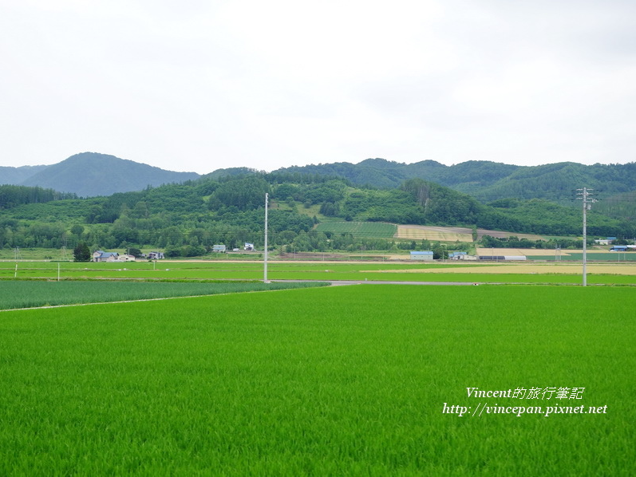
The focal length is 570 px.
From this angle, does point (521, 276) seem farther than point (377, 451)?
Yes

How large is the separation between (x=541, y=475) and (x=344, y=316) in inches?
651

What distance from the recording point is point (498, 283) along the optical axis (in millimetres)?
53230

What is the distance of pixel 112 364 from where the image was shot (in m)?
11.7

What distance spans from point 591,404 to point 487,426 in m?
2.06

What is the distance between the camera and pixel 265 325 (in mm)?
19123

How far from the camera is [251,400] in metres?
8.77

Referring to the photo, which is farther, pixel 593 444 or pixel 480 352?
pixel 480 352

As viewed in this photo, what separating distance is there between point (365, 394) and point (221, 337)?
7850 mm

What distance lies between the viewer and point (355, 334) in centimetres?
1677

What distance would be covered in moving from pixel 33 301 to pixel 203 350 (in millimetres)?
21527

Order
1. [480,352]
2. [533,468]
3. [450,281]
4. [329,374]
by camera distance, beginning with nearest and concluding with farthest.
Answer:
[533,468] → [329,374] → [480,352] → [450,281]

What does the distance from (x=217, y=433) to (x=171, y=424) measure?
829 millimetres

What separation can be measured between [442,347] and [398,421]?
6.68 meters

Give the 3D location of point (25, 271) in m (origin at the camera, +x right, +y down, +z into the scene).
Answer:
(-36.53, 4.14, 71.47)

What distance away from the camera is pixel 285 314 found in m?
23.1

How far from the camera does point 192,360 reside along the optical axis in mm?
12279

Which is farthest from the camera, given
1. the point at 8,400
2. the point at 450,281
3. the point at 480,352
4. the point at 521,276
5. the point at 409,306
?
the point at 521,276

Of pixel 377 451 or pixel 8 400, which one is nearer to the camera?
pixel 377 451

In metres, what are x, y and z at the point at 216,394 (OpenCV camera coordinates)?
(-1.63, 2.51, 9.21)

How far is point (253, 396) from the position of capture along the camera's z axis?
9124 millimetres

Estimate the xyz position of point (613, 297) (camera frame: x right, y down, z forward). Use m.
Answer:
(17.41, 3.51, 33.82)

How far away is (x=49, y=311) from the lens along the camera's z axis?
80.3 ft
